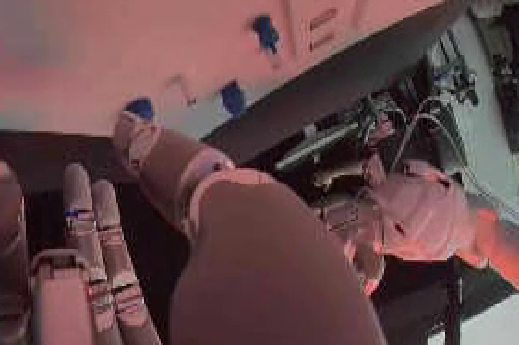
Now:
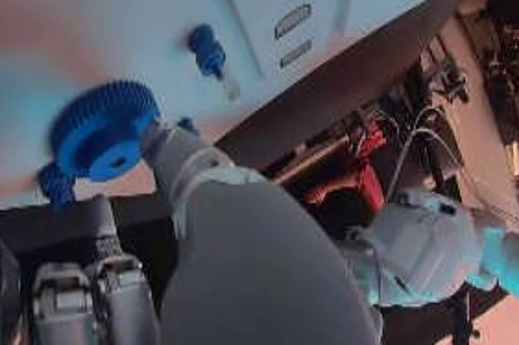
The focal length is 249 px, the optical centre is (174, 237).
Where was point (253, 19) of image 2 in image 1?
[298, 15]
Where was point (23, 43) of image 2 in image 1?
[166, 4]
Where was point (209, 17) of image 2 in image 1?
[269, 11]
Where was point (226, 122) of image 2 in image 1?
[266, 86]
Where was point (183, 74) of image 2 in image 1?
[246, 47]
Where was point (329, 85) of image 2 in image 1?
[345, 70]
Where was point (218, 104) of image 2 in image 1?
[264, 72]
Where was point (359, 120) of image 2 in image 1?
[368, 109]
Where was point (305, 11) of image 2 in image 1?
[333, 13]
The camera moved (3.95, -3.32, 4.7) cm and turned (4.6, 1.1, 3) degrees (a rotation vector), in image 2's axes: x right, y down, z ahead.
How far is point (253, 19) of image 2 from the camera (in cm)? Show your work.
Match in image 1: (298, 15)
Lens distortion: too large to triangulate
Depth by eye ≈ 9.8 cm
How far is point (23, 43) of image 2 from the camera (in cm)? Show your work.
Match in image 1: (166, 4)
Lens distortion: too large to triangulate
Depth by eye ≈ 6.4 cm
